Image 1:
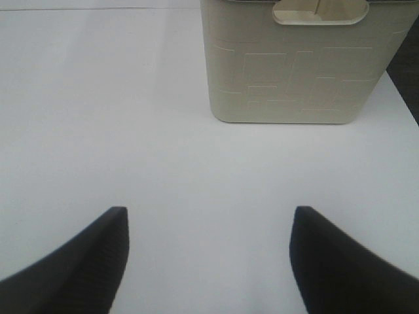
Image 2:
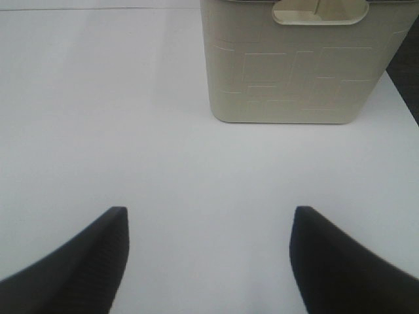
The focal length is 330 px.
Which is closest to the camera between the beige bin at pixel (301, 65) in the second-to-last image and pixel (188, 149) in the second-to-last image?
The beige bin at pixel (301, 65) in the second-to-last image
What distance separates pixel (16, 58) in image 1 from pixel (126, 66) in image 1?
18.6 centimeters
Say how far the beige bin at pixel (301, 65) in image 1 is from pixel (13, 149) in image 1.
38.1 centimeters
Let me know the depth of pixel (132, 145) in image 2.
44.8 centimeters
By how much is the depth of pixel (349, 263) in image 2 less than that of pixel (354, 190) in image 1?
32.6 centimeters
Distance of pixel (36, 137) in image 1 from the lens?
45.0 centimeters
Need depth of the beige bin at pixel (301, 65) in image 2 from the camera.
37.5 centimeters
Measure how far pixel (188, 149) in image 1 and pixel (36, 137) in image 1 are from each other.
20.7 centimeters
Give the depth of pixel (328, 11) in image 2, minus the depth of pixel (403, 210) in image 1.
19.7 centimeters
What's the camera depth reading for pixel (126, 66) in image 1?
55.3 centimeters
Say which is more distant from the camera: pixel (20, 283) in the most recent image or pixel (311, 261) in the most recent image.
Pixel (311, 261) in the most recent image
